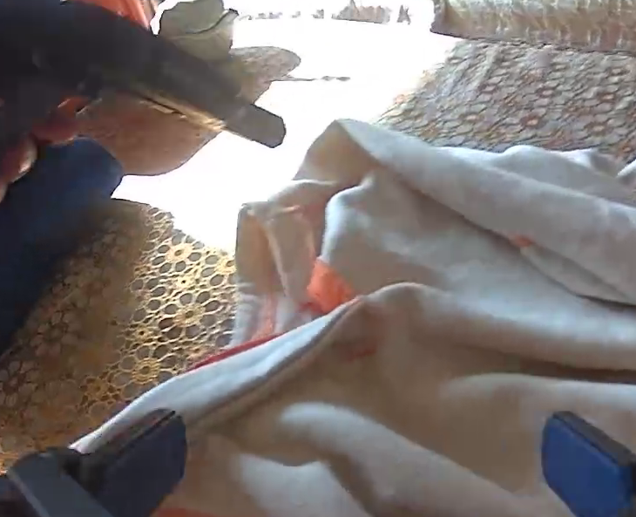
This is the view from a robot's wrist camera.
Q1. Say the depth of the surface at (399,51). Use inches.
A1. 23.4 inches, roughly.

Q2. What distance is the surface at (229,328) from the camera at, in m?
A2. Maybe 0.373 meters.

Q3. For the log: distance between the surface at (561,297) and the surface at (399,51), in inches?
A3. Looks like 14.6 inches.

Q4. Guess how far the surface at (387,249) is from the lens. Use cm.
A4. About 34.6 centimeters from the camera.

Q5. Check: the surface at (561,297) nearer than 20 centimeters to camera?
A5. no

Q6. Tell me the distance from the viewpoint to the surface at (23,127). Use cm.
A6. 20.6 centimeters, roughly.

